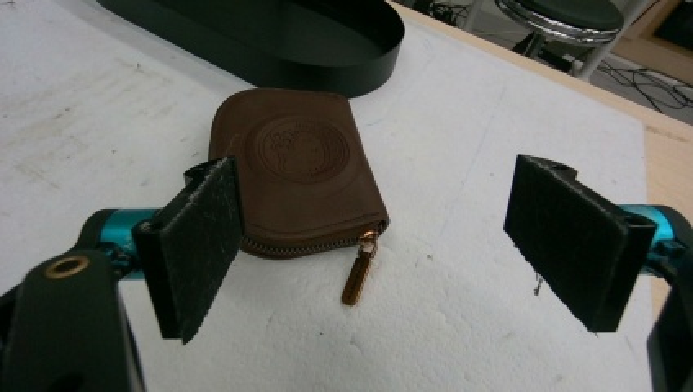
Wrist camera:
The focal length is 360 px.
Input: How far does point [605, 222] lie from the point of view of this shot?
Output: 7.4 cm.
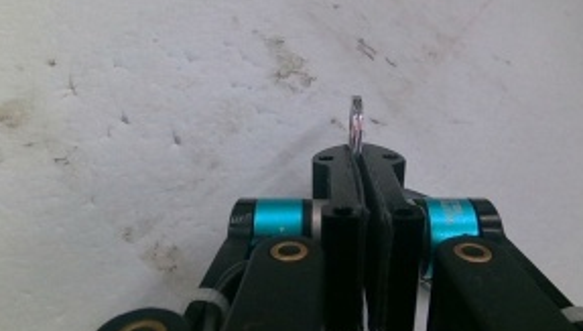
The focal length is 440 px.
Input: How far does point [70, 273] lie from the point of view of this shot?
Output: 9.7 cm.
